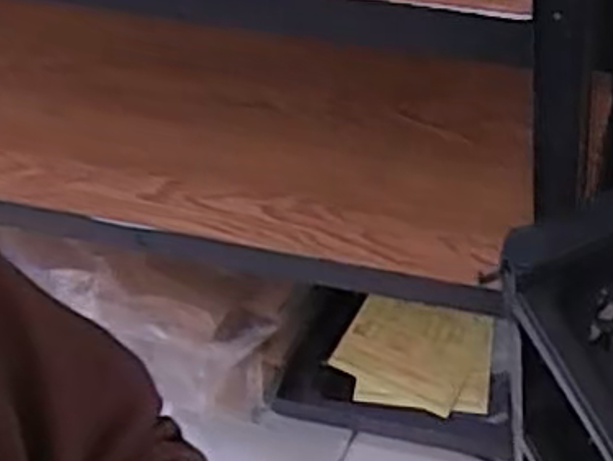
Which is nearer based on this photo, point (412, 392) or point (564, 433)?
point (564, 433)

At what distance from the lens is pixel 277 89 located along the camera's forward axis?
3.918ft

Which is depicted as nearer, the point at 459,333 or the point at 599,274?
the point at 599,274

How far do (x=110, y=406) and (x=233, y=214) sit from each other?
0.700 m

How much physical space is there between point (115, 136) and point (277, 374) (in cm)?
38.4

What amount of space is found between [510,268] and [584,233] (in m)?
0.046

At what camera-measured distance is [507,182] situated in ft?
3.483

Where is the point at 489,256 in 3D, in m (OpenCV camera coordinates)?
(0.181, 0.027, 0.978)

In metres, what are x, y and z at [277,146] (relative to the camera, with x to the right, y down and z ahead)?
(-0.031, -0.096, 1.146)

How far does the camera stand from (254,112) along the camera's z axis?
3.926ft

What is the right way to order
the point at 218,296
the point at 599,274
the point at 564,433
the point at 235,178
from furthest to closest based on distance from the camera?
the point at 218,296
the point at 235,178
the point at 564,433
the point at 599,274

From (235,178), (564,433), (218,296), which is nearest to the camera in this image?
(564,433)

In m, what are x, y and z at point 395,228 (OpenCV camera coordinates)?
(0.092, -0.002, 1.019)

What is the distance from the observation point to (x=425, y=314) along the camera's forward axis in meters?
1.349

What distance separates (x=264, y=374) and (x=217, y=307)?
0.443 ft

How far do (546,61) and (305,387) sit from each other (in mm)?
783

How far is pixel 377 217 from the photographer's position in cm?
103.0

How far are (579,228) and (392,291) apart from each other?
49.1cm

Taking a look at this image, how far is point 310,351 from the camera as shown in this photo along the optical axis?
1.367 m

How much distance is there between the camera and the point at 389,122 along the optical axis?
1128 millimetres

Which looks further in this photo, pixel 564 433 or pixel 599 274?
pixel 564 433

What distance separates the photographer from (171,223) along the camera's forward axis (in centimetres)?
108.2

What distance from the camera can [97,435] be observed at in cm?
38.2
